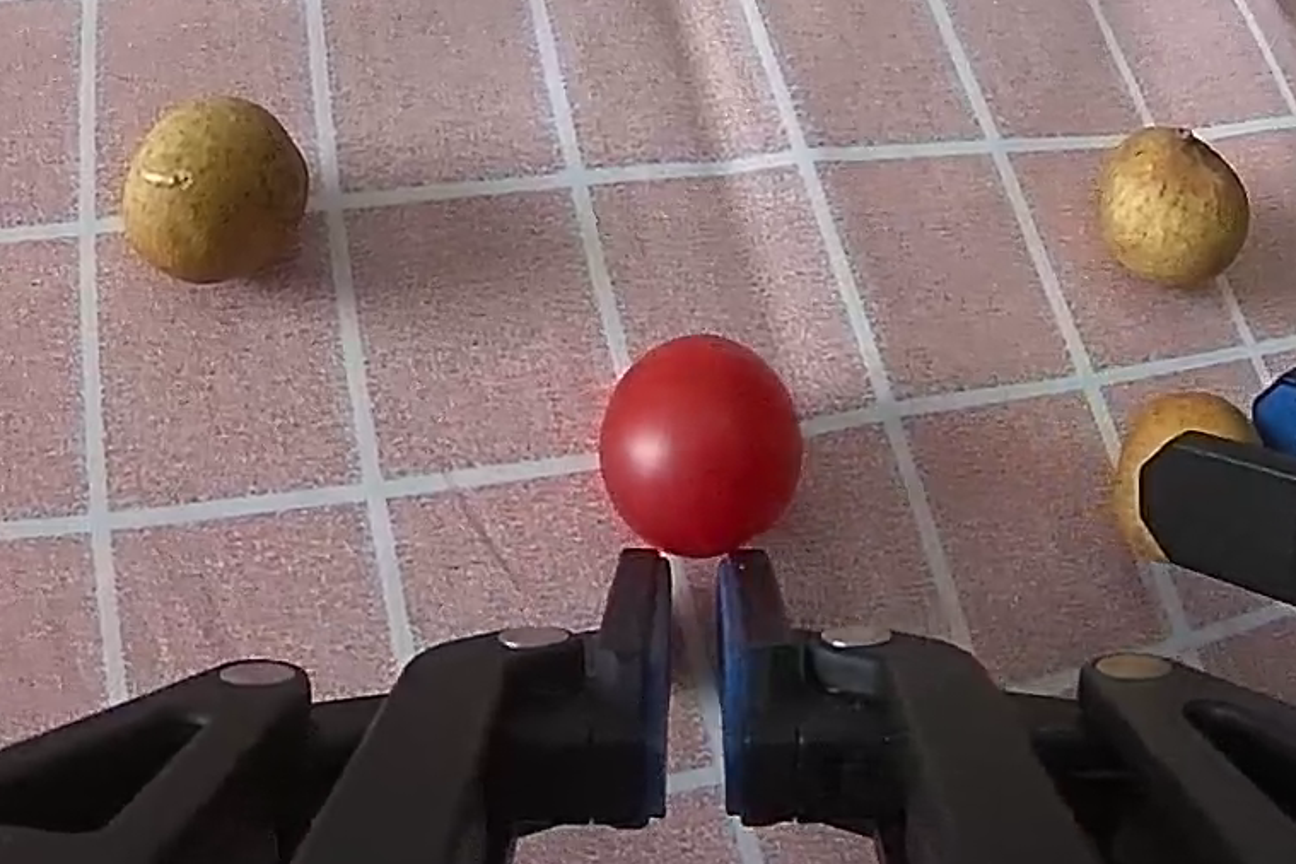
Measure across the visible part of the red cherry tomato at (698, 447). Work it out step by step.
Real size ≈ 2.7 cm
Opposite edges: (601, 480), (798, 414)
Size in pixels = √((798 − 601)² + (480 − 414)²) = 208 px
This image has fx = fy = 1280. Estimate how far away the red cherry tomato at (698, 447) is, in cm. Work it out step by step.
Distance = focal length × real size ÷ size in pixels = 1280 × 2.7 ÷ 208 = 16.6 cm
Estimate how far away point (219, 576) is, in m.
0.156
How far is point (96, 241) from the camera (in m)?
0.174
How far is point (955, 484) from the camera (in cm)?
18.9
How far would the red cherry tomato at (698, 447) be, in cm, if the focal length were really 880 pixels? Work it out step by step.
Distance = focal length × real size ÷ size in pixels = 880 × 2.7 ÷ 208 = 11.4 cm
